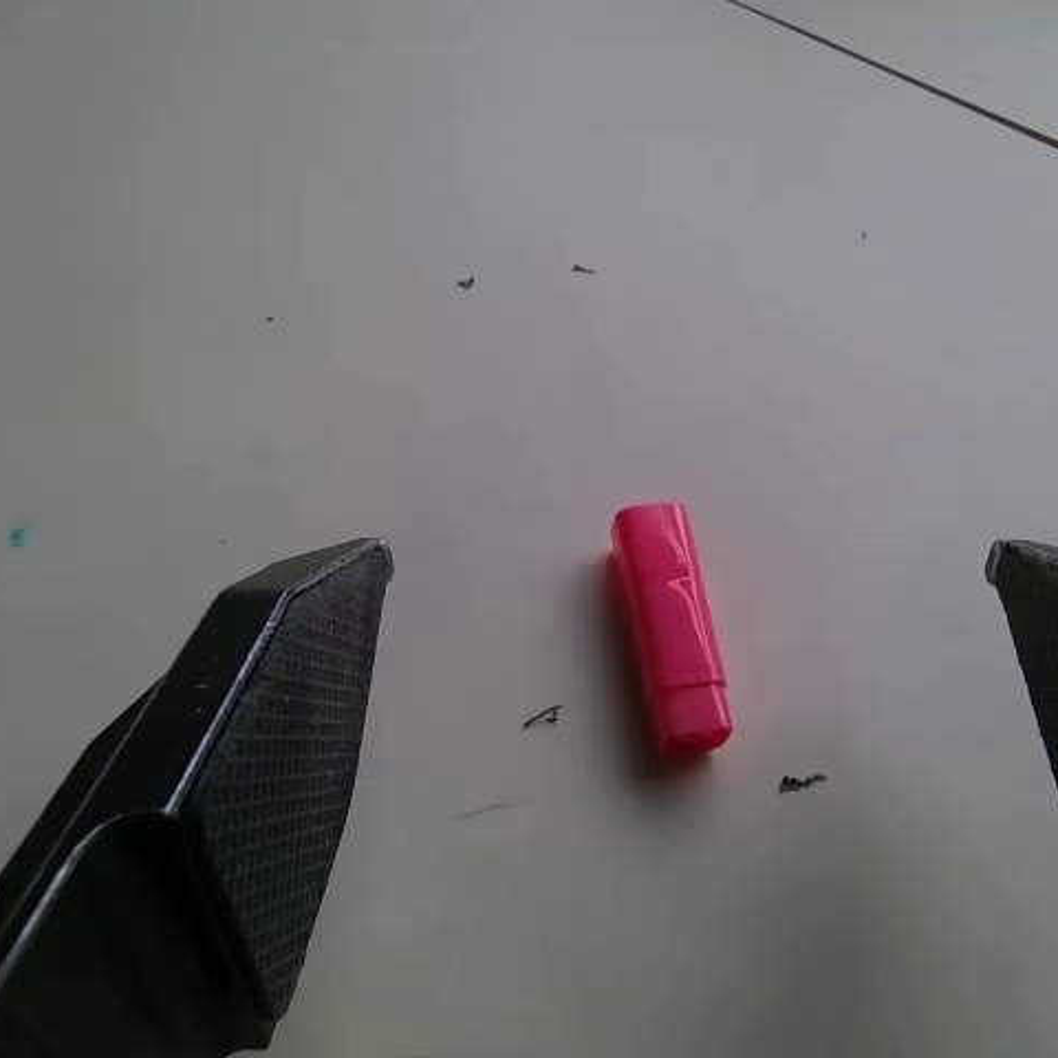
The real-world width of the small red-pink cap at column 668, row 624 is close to 1 cm.
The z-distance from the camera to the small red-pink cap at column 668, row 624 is 11 cm.
